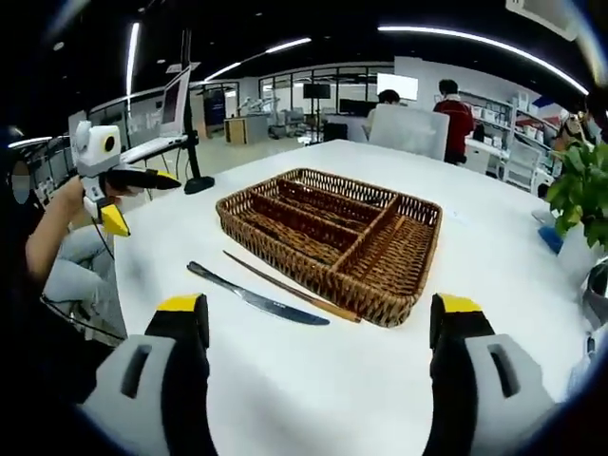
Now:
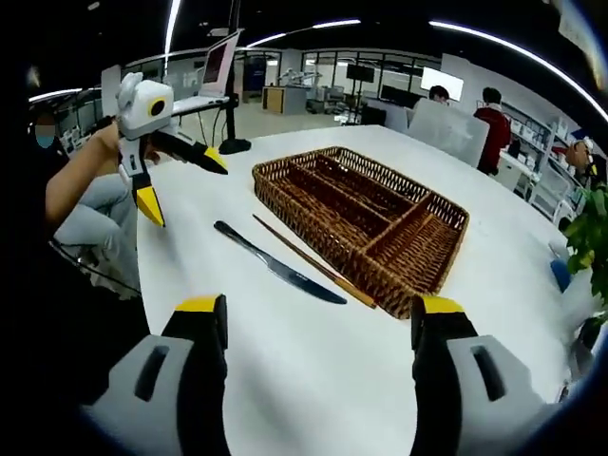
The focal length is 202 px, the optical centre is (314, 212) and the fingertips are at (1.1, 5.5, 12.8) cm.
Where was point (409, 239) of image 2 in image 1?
[384, 246]
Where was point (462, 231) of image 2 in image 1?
[436, 226]
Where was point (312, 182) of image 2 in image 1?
[276, 209]
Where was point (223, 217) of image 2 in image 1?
[195, 257]
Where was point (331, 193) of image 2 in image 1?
[295, 216]
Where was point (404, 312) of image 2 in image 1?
[390, 319]
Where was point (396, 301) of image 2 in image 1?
[380, 311]
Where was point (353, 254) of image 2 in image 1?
[324, 273]
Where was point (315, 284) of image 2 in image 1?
[294, 310]
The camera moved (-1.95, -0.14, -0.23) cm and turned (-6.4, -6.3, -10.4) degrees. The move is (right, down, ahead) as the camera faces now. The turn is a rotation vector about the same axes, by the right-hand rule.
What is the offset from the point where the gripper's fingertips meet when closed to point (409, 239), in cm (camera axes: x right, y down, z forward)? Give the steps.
Same point in image 1: (384, 246)
Lens distortion: small
Corrected for the turn = (384, 246) rotated by (6.4, 6.3, 10.4) degrees = (403, 239)
Parallax in x = 403 − 409 = -6 px, too small to triangulate
Depth ≈ 30.2 cm
Right of the camera ≈ 15.5 cm
Down from the camera ≈ 4.5 cm
Offset = (right, down, depth) − fingertips = (15.5, 4.5, 30.2) − (1.1, 5.5, 12.8) = (14.4, -1.0, 17.4) cm
Between the fingers? no
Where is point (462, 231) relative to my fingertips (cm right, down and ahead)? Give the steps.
Same point in image 1: (436, 226)
Lens distortion: too large to triangulate
Depth ≈ 25.8 cm
Right of the camera ≈ 23.4 cm
Down from the camera ≈ 3.1 cm
Offset = (right, down, depth) − fingertips = (23.4, 3.1, 25.8) − (1.1, 5.5, 12.8) = (22.3, -2.4, 13.0) cm
Between the fingers? no
